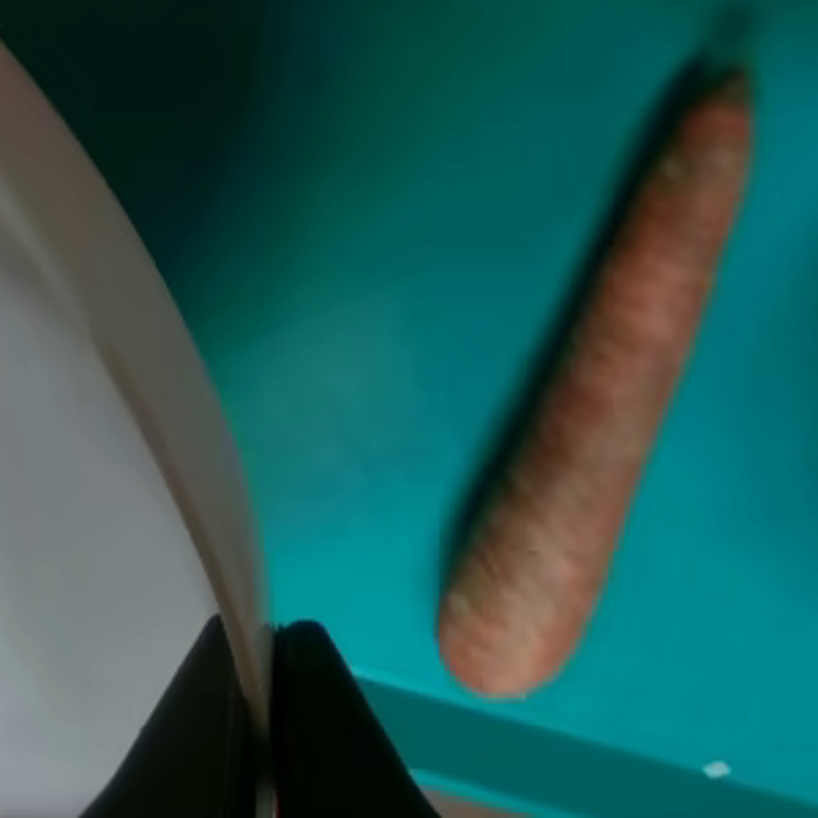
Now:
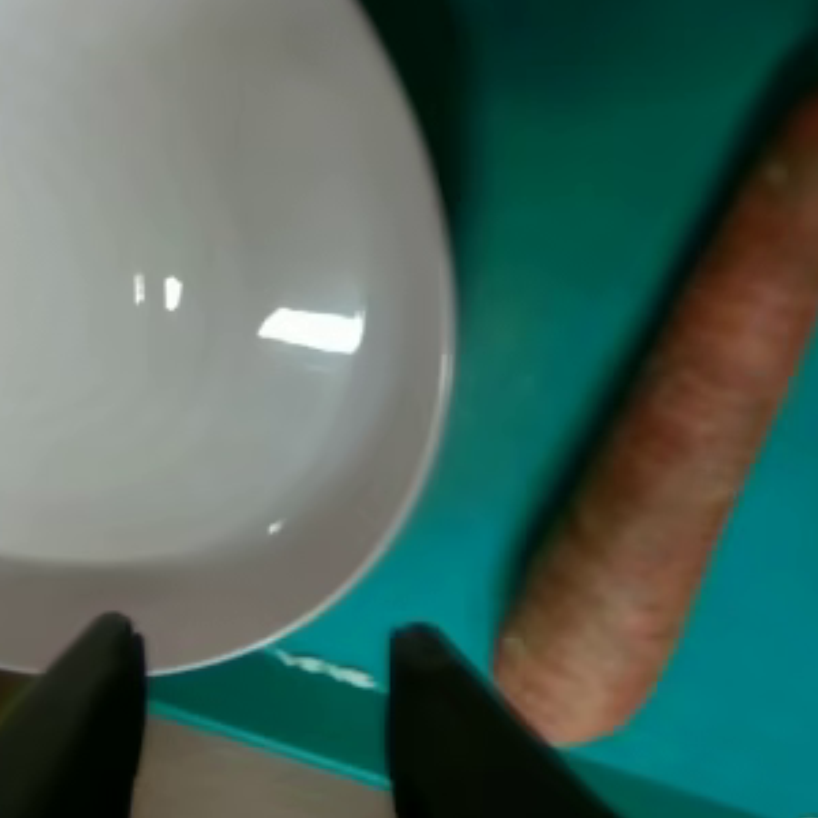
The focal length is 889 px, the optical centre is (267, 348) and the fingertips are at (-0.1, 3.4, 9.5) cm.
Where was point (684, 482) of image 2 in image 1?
[604, 440]
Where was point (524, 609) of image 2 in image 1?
[468, 568]
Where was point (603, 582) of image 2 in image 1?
[538, 536]
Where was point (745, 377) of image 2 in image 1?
[652, 345]
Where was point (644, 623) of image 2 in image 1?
[573, 574]
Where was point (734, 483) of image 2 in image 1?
[646, 440]
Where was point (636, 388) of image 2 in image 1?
[562, 360]
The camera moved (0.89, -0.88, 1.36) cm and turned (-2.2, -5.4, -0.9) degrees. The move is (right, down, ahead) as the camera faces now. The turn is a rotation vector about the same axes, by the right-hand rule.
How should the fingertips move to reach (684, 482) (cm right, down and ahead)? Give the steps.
Match in image 1: (604, 440)
Lens distortion: small
Corrected for the turn = (604, 440) rotated by (2.2, 5.4, 0.9) degrees = (701, 415)
Shift in y = 415 - 482 = -67 px
Pixels from centre = 415 - 348 = 67 px
Depth = (focal length * move down - pixels from centre * move ahead) / shift = (889 * (-0.88) - 67 * 1.36) / (-67) = (-782.32 - 91.12) / (-67) = -873.44 / (-67) = 13.0 cm
Right of the camera = (x - centre x) * depth / focal length = (684 - 267) * 13.0 / 889 = 6.1 cm
Down from the camera = (y - centre y) * depth / focal length = (482 - 348) * 13.0 / 889 = 2.0 cm
From the fingertips = (right, down, depth) - fingertips = (6.1, 2.0, 13.0) - (-0.1, 3.4, 9.5) = (6.2, -1.4, 3.5) cm
If I closed now, would that point be between the fingertips? no
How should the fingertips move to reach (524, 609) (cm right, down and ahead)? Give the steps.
Match in image 1: (468, 568)
Lens distortion: small
Corrected for the turn = (468, 568) rotated by (2.2, 5.4, 0.9) degrees = (553, 541)
Shift in y = 541 - 609 = -68 px
Pixels from centre = 541 - 348 = 193 px
Depth = (focal length * move down - pixels from centre * move ahead) / shift = (889 * (-0.88) - 193 * 1.36) / (-68) = (-782.32 - 262.48) / (-68) = -1044.8 / (-68) = 15.4 cm
Right of the camera = (x - centre x) * depth / focal length = (524 - 267) * 15.4 / 889 = 4.5 cm
Down from the camera = (y - centre y) * depth / focal length = (609 - 348) * 15.4 / 889 = 4.5 cm
From the fingertips = (right, down, depth) - fingertips = (4.5, 4.5, 15.4) - (-0.1, 3.4, 9.5) = (4.6, 1.1, 5.9) cm
If I closed now, would that point be between the fingertips? no
